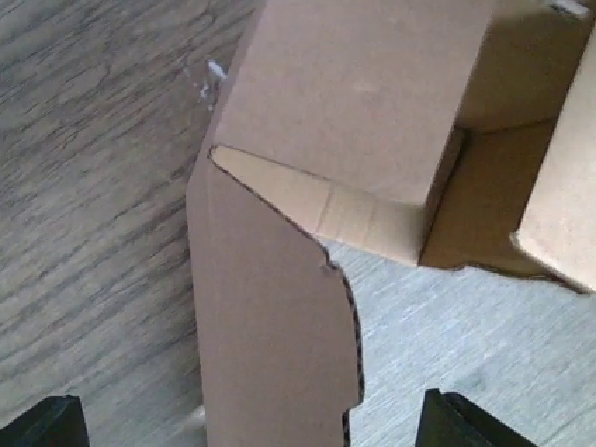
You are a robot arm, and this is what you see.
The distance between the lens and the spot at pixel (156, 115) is 20.9 centimetres.
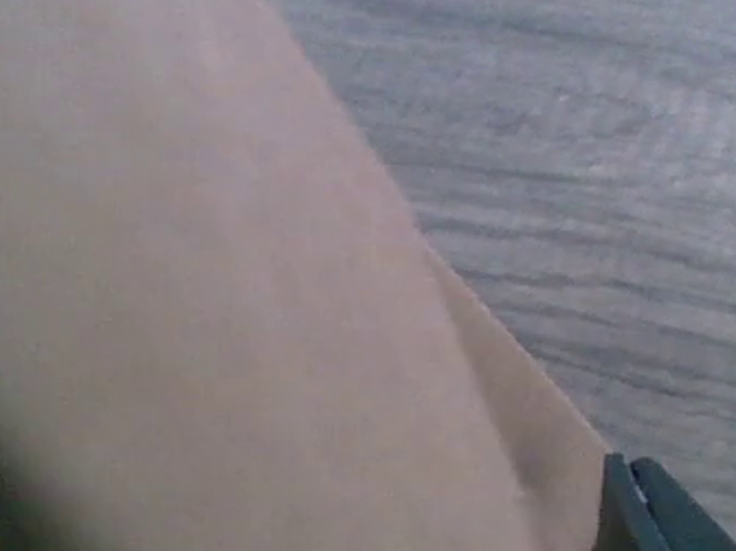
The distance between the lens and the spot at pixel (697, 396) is 19.3 centimetres.
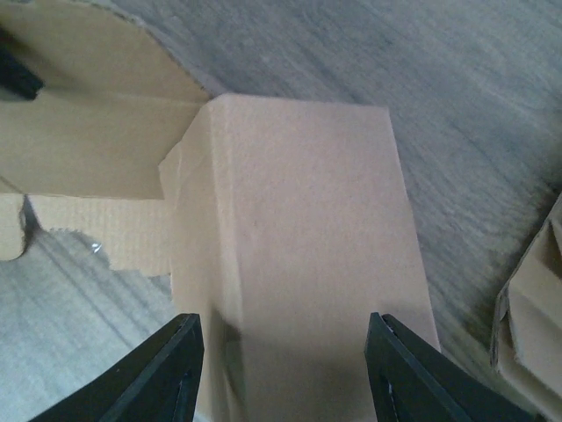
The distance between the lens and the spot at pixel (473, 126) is 26.3 centimetres.
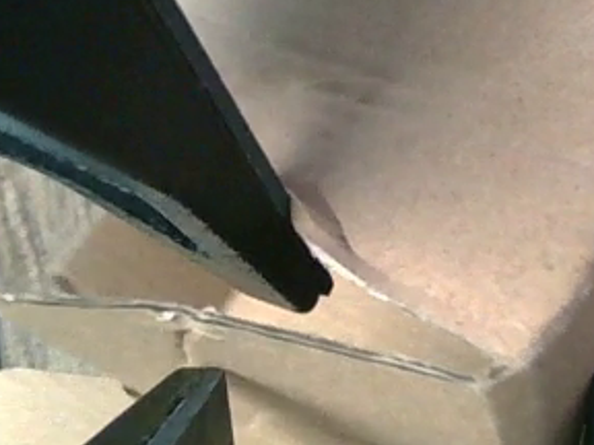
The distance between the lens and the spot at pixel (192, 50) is 7.3 centimetres.
